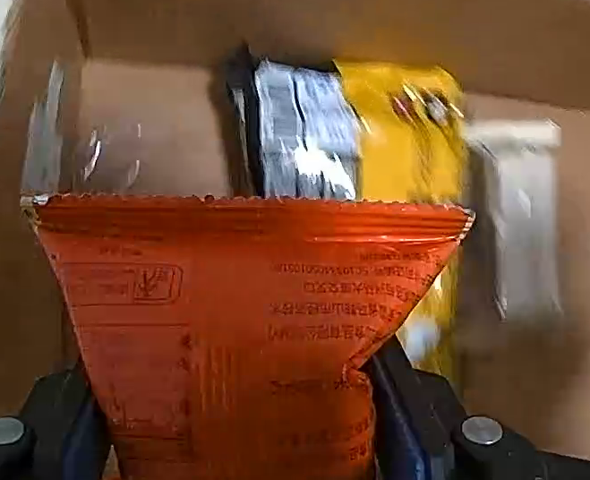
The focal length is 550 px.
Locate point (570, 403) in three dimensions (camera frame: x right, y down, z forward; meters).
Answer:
(0.161, 0.097, 0.281)

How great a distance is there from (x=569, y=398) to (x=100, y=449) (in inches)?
11.02

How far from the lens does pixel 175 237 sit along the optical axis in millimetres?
82

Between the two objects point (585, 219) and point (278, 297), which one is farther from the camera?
point (585, 219)

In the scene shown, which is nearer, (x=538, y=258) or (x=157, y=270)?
(x=157, y=270)

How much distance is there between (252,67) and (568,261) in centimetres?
20.4

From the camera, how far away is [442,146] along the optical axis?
24.4cm

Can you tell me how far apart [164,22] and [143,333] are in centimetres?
16.2

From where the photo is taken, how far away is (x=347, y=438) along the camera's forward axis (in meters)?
0.090

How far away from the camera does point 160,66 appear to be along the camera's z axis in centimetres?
23.5

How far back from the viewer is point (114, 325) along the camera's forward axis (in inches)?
3.29

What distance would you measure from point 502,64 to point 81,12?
194mm

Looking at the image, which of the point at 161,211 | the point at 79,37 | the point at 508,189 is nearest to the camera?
the point at 161,211

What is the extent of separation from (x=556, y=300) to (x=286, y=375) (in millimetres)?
243

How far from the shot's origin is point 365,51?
0.758ft

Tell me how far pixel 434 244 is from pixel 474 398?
207 mm

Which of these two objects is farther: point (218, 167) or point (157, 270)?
point (218, 167)

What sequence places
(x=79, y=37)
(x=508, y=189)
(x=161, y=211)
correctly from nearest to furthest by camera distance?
(x=161, y=211)
(x=79, y=37)
(x=508, y=189)

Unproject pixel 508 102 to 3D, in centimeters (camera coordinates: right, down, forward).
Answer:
(11.8, -7.2, 27.8)

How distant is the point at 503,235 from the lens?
26.3cm

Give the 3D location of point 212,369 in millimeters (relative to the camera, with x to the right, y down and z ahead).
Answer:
(-13, 21, 86)

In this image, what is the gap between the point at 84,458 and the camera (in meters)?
0.078

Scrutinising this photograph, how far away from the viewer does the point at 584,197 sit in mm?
289
